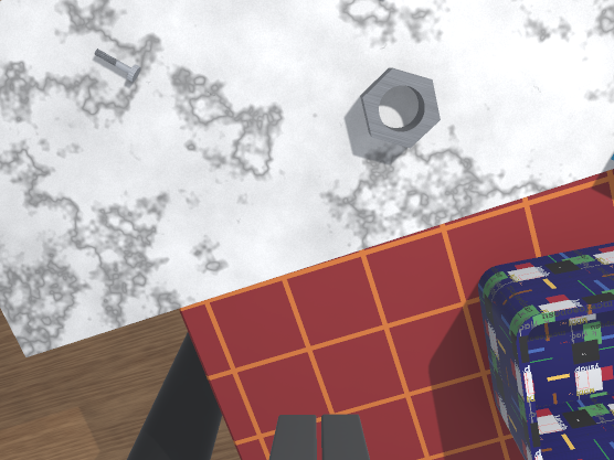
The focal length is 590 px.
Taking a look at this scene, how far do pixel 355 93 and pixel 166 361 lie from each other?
37.62 inches

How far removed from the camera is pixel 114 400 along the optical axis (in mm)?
1203

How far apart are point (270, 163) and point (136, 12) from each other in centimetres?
11.1

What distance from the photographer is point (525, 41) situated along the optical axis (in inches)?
12.91

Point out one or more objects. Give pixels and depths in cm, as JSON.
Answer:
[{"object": "bin", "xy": [583, 360], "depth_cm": 37.9}, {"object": "nut", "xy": [421, 118], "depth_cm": 32.3}, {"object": "bolt", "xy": [120, 65], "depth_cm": 32.9}]

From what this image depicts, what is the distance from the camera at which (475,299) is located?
0.372 m

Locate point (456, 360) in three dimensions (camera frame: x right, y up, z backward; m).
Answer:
(0.097, -0.085, -0.384)

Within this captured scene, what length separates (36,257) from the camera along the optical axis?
368 mm

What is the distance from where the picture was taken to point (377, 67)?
0.333 m

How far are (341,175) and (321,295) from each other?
7.7 cm

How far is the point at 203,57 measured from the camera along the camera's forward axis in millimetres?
333

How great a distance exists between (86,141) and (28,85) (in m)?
0.044

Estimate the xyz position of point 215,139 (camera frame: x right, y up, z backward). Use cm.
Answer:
(-5.3, 5.3, -34.6)

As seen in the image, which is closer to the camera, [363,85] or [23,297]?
[363,85]

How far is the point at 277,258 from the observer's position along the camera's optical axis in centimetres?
36.6

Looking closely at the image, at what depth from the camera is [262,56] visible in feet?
1.091
